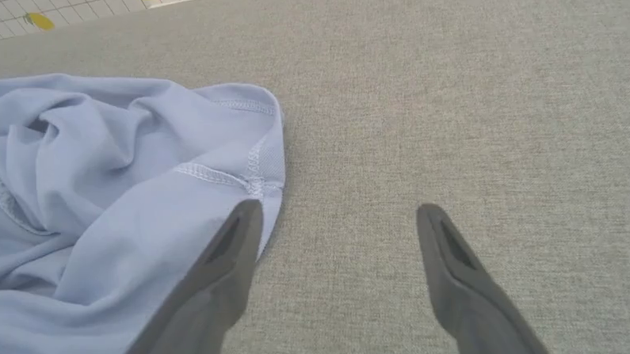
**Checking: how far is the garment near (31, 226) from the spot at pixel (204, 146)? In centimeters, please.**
Roughly 9.6 cm.

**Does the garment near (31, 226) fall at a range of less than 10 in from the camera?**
Yep.

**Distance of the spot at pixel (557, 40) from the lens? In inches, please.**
Roughly 9.3 in.

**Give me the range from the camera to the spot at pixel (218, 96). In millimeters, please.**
Roughly 254 mm.

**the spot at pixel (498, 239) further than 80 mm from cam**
Yep.

